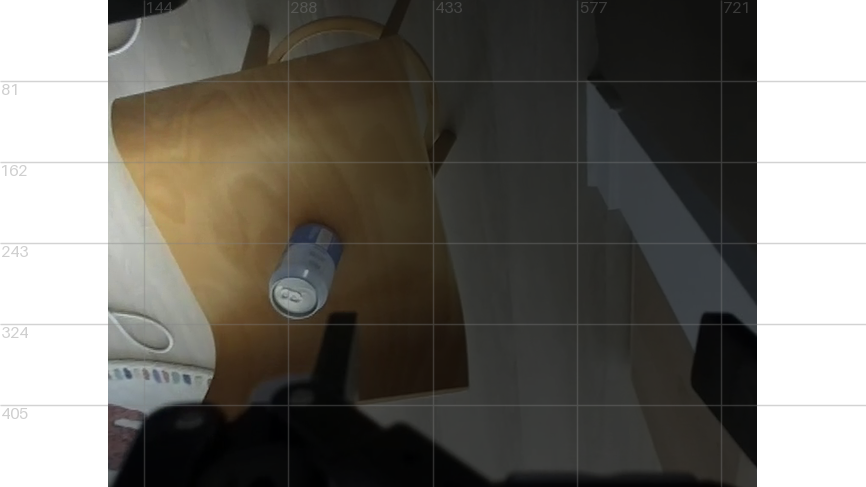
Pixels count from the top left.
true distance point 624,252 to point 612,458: 0.73 metres.
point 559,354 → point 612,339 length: 0.15 metres.
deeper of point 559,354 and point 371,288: Point 559,354.
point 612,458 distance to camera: 1.91 metres.
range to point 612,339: 1.69 metres.
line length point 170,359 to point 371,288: 1.01 metres.
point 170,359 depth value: 1.61 metres.
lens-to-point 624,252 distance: 1.56 metres.
